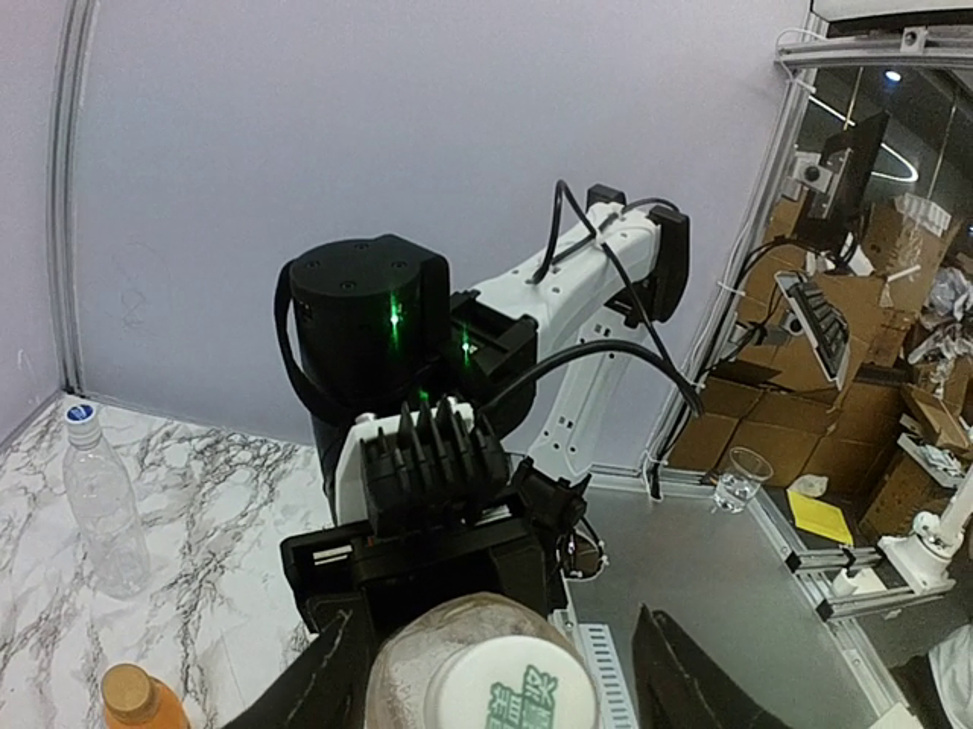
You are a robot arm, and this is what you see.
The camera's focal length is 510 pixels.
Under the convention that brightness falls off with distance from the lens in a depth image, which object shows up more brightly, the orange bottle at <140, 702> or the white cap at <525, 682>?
the white cap
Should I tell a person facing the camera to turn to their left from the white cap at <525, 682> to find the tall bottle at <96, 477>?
no
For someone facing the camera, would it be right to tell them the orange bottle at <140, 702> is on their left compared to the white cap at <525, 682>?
no
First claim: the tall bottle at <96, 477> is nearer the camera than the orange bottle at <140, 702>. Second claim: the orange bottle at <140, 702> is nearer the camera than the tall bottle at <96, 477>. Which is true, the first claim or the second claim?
the second claim
